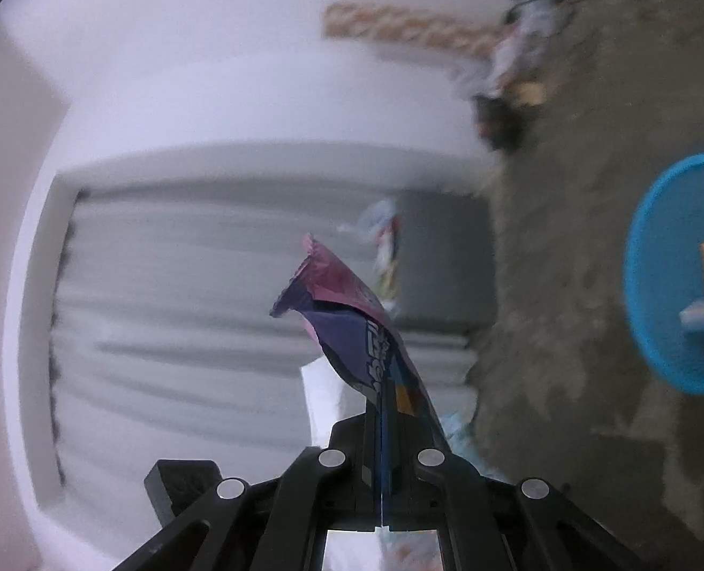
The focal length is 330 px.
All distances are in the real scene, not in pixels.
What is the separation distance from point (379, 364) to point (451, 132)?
4.485ft

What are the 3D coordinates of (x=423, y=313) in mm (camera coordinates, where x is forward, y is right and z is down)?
(1145, 252, 96)

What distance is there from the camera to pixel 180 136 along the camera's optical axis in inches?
48.39

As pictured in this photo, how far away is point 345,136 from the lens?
1.227m

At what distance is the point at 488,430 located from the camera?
105.5 centimetres

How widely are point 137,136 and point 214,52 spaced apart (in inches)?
22.89

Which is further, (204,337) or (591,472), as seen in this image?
(204,337)

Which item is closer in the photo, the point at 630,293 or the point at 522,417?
the point at 630,293

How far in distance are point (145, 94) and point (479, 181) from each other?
176.2 centimetres

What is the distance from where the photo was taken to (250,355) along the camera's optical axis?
1300mm

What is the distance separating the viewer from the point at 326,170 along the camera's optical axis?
143.7 cm

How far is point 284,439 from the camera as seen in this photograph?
1265 mm

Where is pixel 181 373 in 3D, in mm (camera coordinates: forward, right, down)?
(1306, -772, 377)

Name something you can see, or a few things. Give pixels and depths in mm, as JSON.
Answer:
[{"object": "grey floor", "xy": [589, 378], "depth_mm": 574}, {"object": "round blue bin", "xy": [643, 239], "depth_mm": 271}]

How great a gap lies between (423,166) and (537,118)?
53.8 centimetres

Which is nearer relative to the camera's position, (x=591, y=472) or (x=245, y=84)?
(x=591, y=472)

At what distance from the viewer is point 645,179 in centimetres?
43.0

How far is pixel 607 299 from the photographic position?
1.807ft
